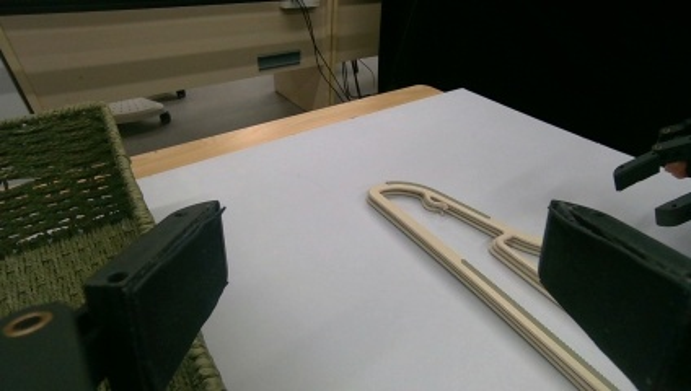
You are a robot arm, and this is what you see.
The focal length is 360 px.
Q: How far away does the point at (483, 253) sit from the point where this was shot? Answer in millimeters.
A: 350mm
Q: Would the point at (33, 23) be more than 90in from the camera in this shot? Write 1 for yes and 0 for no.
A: 0
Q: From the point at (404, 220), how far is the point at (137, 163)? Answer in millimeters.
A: 364mm
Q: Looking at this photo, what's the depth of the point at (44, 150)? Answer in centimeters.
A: 29.0cm
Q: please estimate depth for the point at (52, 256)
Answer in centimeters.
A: 30.8cm
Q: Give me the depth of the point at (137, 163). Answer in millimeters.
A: 474mm
